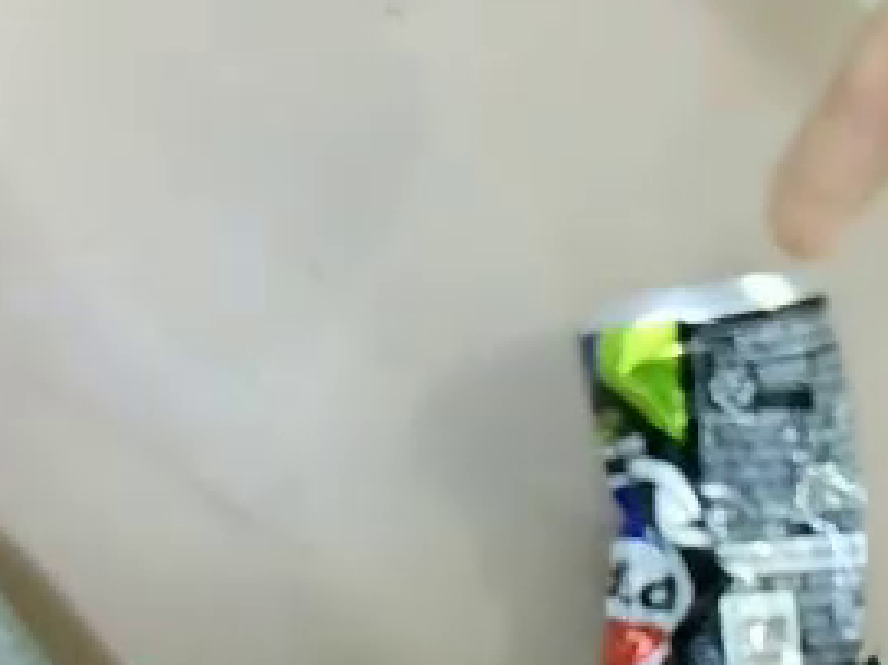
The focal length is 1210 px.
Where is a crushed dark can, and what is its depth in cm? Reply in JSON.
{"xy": [719, 381], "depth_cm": 22.4}
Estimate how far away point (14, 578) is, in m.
0.26
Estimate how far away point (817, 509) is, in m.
0.23
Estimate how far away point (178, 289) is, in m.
0.27
